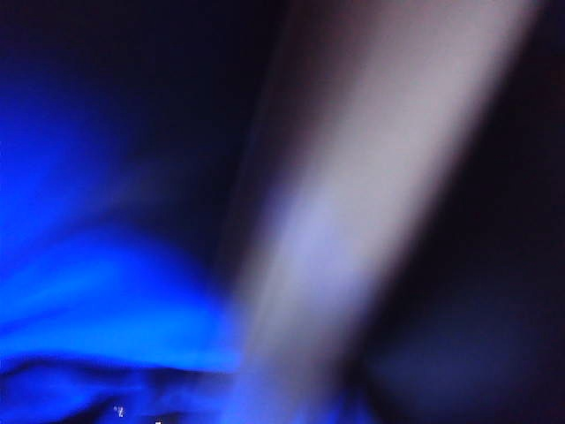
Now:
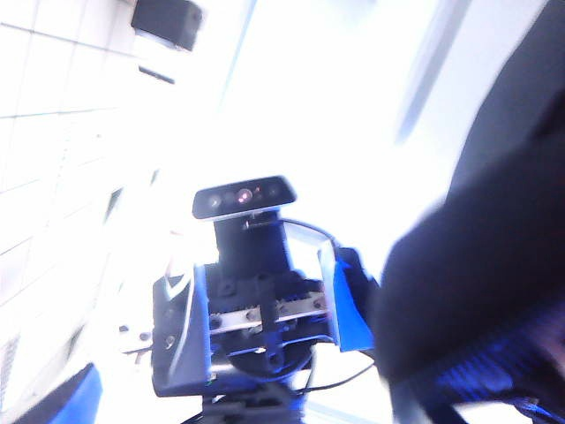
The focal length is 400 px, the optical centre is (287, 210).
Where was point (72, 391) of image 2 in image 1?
on the gripper
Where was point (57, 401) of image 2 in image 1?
on the gripper
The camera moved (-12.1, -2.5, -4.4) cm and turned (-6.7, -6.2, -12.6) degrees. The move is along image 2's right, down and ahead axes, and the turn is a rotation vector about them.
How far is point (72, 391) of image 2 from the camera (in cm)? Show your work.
In image 1: it moves with the camera, so can't triangulate
Depth: about 8.1 cm
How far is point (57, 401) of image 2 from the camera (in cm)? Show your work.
In image 1: it moves with the camera, so can't triangulate
Depth: about 7.8 cm
